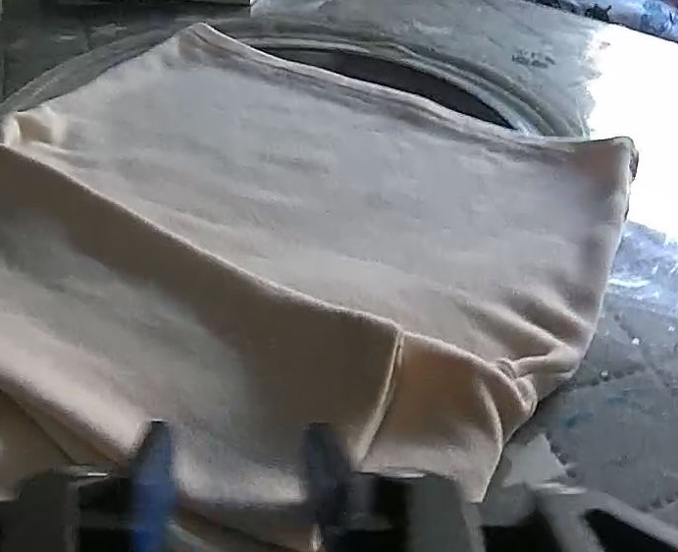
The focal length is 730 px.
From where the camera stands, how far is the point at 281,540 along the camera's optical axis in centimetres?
16.4

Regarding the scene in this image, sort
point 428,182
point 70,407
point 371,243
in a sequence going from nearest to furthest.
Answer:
1. point 70,407
2. point 371,243
3. point 428,182

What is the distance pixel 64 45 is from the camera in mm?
441

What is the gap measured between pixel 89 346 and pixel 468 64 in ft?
1.133

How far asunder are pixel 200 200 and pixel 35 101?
0.472 feet

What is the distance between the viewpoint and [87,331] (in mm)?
223

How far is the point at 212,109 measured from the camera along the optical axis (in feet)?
1.250

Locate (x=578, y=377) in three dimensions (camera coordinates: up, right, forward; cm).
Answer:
(-3.5, 8.5, 24.6)

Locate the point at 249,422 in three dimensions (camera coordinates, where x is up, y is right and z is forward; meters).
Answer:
(-0.042, -0.025, 0.203)

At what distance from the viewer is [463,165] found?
0.356 meters

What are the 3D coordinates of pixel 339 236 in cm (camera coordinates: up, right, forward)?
(1.6, 0.0, 29.7)

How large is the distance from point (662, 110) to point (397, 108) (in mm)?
200

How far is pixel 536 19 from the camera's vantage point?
0.579 m

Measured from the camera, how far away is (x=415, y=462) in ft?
0.651

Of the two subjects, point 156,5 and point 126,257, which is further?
point 156,5

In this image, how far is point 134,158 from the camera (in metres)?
0.333

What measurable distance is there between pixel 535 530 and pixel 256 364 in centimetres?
14.3

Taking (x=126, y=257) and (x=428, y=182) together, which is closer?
(x=126, y=257)

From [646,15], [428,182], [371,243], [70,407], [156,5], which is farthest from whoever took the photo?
[646,15]

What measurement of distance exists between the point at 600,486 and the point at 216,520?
119 millimetres

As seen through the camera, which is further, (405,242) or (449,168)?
(449,168)

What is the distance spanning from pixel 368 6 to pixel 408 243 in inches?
12.83

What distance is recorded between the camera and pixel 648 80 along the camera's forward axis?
50.3cm
